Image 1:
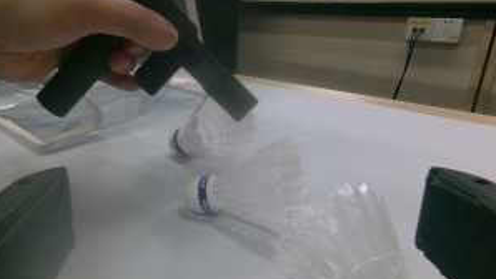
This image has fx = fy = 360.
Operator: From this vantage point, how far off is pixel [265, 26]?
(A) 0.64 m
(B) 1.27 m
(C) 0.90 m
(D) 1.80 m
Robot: D
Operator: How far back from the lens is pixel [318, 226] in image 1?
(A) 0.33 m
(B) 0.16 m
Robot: B
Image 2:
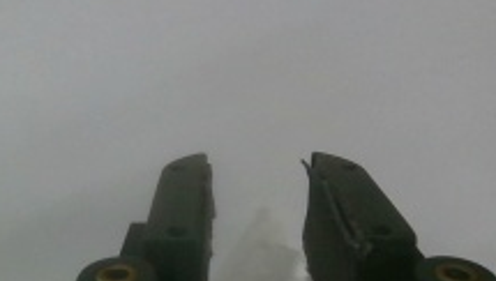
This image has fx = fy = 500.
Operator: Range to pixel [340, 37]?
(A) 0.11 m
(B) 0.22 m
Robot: B
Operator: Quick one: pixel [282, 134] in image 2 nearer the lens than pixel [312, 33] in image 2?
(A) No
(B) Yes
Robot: B
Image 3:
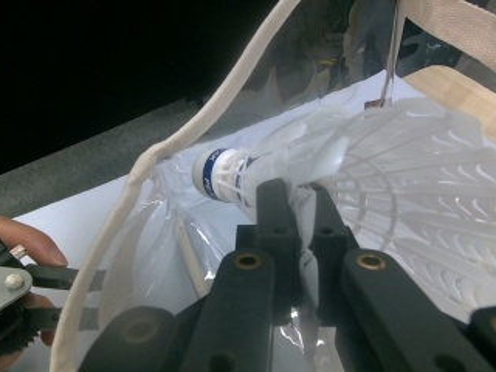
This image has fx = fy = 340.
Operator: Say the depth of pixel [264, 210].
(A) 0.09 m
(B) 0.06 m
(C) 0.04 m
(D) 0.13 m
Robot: A
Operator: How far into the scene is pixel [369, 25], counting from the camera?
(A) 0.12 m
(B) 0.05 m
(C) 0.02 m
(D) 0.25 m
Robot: D
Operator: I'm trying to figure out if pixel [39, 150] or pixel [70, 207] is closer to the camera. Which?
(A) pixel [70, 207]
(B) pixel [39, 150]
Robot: A
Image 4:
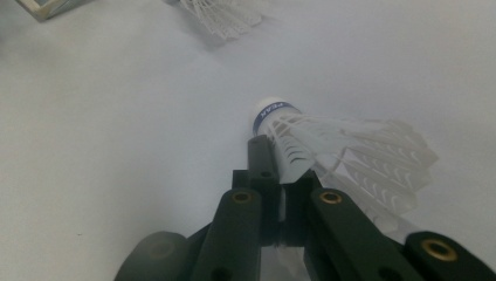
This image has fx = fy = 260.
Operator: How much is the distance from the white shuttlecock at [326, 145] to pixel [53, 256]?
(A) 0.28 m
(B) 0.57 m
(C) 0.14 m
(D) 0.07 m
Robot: C
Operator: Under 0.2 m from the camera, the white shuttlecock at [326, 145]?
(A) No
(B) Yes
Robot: B
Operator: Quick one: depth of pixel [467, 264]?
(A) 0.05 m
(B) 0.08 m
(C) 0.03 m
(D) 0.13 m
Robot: A
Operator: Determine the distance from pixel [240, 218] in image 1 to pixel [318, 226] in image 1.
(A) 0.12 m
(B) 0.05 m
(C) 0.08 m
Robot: C
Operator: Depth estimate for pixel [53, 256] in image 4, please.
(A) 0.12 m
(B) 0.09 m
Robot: A
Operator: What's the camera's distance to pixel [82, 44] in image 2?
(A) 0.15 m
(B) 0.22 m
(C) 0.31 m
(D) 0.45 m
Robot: B
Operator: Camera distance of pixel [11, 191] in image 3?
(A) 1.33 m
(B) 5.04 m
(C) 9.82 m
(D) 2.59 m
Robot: A
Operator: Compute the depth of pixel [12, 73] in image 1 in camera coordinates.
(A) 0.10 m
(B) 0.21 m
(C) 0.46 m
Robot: B
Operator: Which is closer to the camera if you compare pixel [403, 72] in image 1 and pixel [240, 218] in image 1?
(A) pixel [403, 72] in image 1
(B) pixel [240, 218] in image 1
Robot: B
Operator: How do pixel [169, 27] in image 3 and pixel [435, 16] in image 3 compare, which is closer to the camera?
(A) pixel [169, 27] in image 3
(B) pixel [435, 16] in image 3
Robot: B
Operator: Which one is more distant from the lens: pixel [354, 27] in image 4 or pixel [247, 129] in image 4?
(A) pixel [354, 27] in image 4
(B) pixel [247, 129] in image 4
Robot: A
